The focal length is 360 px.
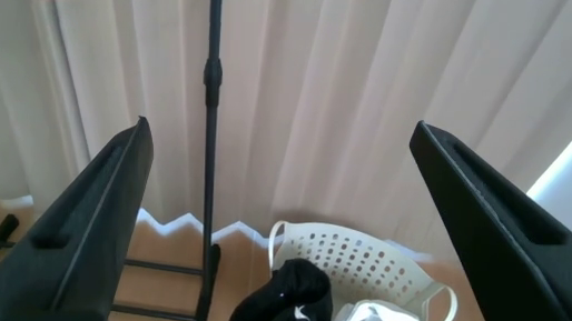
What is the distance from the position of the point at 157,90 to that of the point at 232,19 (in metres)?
0.308

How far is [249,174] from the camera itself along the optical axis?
1.292m

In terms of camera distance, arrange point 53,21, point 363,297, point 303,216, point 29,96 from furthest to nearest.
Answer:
point 303,216 → point 363,297 → point 29,96 → point 53,21

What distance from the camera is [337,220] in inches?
55.21

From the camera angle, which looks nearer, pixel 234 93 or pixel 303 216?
pixel 234 93

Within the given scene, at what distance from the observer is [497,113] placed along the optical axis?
42.00 inches

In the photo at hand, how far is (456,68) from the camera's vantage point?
0.973 metres

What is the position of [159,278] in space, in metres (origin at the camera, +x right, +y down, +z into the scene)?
(-0.436, 0.407, 1.225)

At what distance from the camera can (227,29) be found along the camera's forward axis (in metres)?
0.883

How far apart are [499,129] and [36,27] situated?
4.359 feet

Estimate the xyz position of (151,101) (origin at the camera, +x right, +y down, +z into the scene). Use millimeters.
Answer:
(-387, -170, 1015)

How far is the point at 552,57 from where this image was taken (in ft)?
3.109

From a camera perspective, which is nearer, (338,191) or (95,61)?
(95,61)

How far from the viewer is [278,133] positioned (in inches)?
44.38

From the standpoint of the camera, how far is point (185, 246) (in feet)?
4.405

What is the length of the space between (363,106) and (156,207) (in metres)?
0.814

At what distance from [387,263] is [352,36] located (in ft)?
2.185

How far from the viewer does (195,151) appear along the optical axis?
1195 mm

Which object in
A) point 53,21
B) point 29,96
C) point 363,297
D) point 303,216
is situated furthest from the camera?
point 303,216

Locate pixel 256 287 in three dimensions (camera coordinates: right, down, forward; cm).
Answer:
(-10.4, 44.3, 127.0)

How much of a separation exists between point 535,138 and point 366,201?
0.541 m

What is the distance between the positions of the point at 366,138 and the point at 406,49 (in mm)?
296

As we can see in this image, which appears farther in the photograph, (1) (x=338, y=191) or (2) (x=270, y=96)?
(1) (x=338, y=191)
